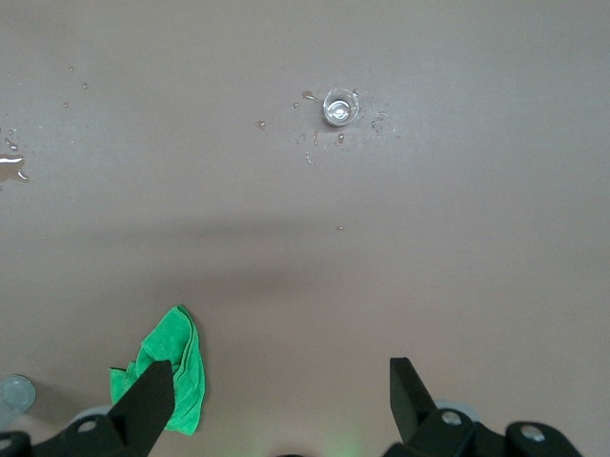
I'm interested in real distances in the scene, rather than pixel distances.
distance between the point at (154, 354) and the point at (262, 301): 0.207 m.
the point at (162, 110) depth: 0.593 m.
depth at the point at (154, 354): 0.633 m.
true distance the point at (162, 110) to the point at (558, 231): 0.682 m.
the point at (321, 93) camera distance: 0.583 m.
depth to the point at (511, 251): 0.619 m.
